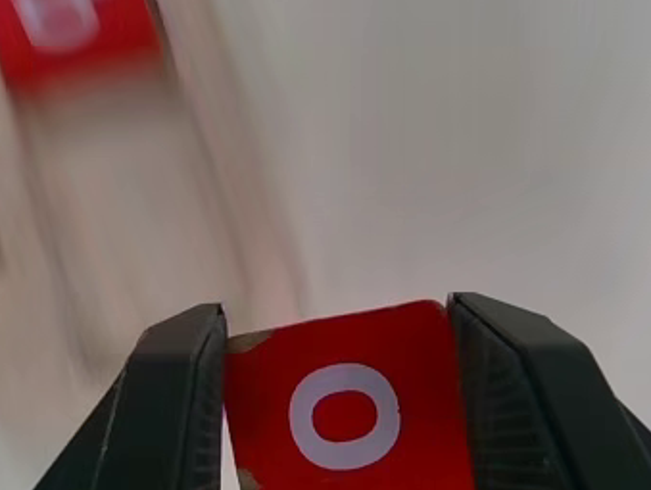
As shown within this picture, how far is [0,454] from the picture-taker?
0.153 metres

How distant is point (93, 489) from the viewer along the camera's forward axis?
0.064 m

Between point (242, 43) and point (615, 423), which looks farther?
point (242, 43)

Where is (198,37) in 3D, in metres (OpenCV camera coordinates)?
(-0.028, -0.046, 0.167)

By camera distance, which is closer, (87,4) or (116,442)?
(116,442)

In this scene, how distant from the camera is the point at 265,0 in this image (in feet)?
0.564

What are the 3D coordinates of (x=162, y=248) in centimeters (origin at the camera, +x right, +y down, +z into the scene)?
(-3.5, 0.1, 16.1)

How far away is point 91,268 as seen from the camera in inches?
6.27

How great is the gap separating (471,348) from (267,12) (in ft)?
0.348

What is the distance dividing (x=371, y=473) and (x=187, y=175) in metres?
0.087

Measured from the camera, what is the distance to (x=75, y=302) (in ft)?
0.515

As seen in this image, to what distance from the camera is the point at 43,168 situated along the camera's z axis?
0.159 m

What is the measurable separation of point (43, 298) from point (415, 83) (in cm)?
9.4

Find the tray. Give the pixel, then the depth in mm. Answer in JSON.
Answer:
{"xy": [189, 91], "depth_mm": 165}

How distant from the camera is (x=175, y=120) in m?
0.164

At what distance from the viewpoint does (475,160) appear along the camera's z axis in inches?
6.67

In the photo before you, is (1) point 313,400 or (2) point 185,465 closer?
(2) point 185,465
